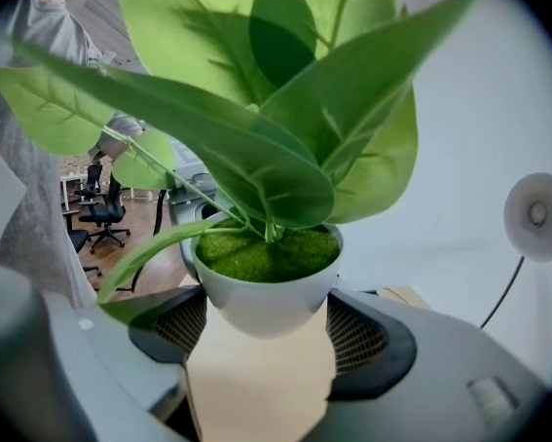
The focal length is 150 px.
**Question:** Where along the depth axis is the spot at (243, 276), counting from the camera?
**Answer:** 6.9 centimeters

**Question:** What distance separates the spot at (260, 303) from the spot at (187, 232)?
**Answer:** 5.5 centimeters

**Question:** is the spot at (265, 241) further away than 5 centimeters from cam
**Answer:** yes

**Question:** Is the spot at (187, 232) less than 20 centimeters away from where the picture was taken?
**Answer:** yes

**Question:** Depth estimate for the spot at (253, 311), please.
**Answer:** 6.4 centimeters

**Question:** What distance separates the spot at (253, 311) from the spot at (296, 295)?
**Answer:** 2.2 centimeters

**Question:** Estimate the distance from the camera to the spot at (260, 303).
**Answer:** 6.1 centimeters

